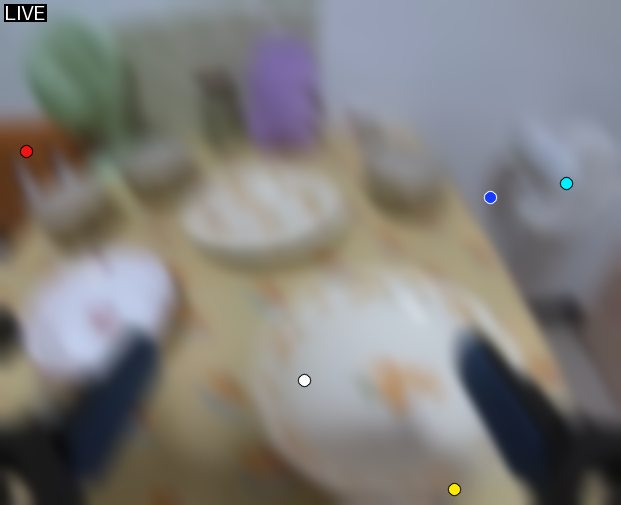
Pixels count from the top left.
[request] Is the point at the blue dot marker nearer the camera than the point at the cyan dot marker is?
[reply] no
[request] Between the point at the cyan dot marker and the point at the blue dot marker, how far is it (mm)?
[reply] 265 mm
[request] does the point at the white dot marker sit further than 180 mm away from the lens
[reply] yes
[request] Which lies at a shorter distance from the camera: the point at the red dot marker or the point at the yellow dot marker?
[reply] the point at the yellow dot marker
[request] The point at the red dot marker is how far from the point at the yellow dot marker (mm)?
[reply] 1056 mm
